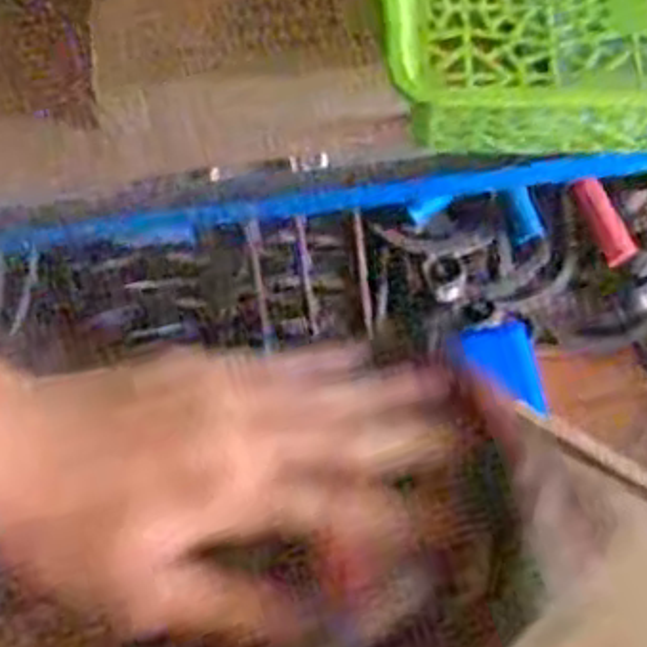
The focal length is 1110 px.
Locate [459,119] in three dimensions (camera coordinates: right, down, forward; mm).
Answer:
(67, -102, 545)

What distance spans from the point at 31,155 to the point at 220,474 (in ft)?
1.244

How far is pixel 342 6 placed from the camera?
674 millimetres

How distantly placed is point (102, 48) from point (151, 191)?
97 mm

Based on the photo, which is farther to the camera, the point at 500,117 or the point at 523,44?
the point at 523,44

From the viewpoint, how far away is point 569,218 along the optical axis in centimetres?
118.8

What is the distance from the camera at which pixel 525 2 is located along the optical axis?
2.006ft

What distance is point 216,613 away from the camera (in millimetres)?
416

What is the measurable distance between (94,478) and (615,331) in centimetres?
89.7

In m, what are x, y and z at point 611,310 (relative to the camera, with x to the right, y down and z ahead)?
(0.314, -0.015, 1.199)

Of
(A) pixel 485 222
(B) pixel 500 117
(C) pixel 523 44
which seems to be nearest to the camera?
(B) pixel 500 117

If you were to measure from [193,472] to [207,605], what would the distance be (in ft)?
0.164

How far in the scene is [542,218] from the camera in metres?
1.191

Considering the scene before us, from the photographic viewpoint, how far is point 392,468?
43.7 centimetres

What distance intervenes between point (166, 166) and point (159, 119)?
0.031 m

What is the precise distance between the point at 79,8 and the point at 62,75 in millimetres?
46

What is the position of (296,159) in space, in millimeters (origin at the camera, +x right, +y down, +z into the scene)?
(-17, -106, 715)

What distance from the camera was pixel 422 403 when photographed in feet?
1.505

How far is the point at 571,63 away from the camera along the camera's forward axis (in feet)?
1.946

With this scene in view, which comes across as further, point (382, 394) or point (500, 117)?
point (500, 117)

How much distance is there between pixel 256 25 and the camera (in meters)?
0.688

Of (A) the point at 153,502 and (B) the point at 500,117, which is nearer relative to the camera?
(A) the point at 153,502

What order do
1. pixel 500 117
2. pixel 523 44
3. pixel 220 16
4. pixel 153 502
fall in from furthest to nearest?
pixel 220 16 > pixel 523 44 > pixel 500 117 > pixel 153 502
